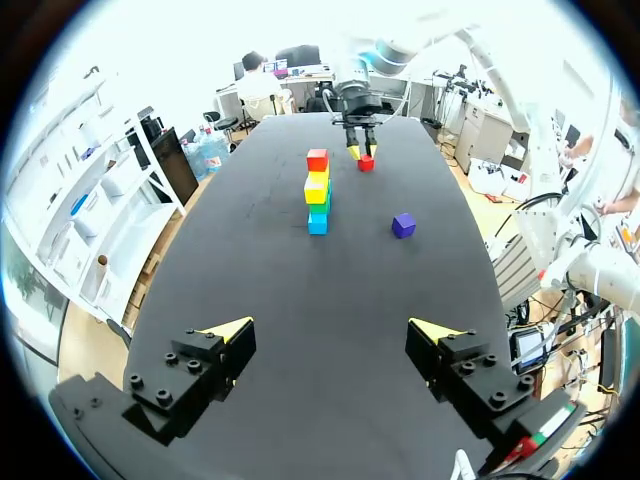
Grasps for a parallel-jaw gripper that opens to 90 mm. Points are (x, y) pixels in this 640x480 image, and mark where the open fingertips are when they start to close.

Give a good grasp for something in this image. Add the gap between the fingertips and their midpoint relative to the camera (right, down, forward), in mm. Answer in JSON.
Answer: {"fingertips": [[298, 174], [339, 168]], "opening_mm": 73, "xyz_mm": [-19, -128, 351]}

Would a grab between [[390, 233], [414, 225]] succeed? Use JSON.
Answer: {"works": true}

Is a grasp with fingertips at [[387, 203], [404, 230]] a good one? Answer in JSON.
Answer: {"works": false, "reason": "finger_hits_object"}

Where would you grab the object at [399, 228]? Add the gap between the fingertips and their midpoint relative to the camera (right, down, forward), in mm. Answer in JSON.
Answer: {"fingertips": [[393, 214], [412, 244]], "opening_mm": 77, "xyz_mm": [134, -29, 372]}

